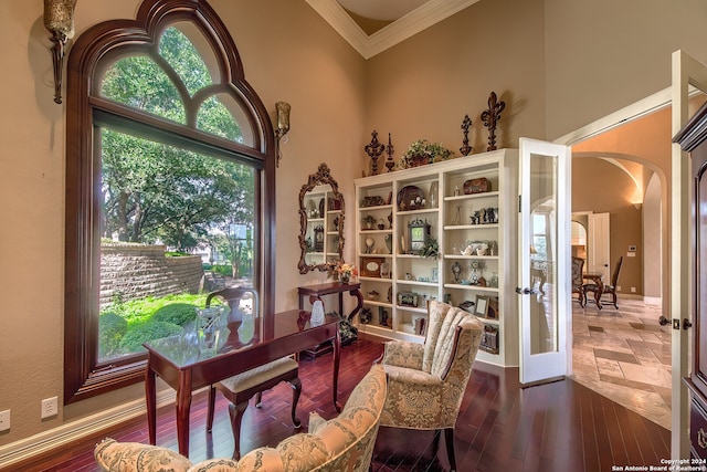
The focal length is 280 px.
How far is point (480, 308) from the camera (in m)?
3.488
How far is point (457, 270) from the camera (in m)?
3.791
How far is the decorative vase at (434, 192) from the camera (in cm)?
394.9
